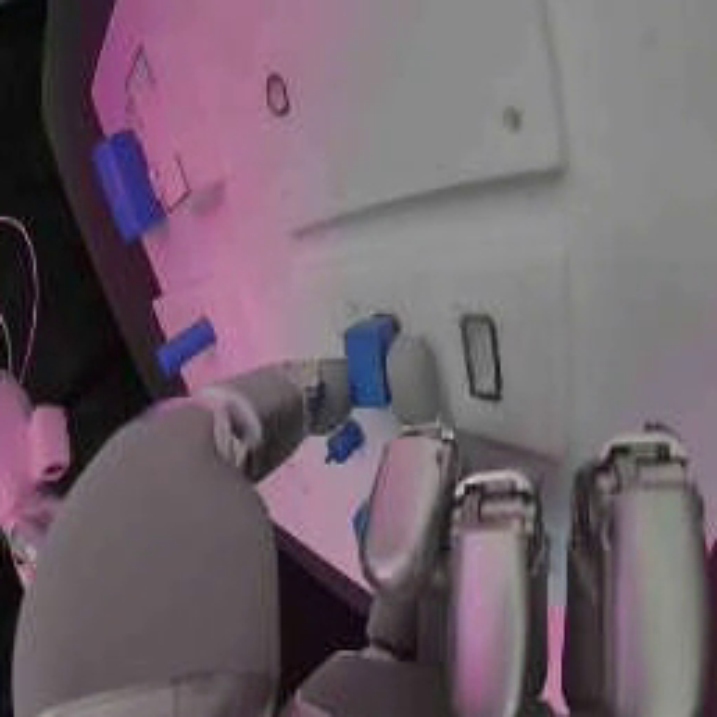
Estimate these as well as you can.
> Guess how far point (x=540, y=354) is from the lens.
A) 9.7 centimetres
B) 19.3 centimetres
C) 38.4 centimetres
A
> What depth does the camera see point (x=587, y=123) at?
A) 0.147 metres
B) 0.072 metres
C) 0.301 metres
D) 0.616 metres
B
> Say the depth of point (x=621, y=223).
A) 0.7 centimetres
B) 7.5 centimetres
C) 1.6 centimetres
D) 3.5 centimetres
B
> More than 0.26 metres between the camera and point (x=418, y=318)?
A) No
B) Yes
A
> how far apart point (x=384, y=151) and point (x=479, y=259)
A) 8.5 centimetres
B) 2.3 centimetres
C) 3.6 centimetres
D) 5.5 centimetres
C
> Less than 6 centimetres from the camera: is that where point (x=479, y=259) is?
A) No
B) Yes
A
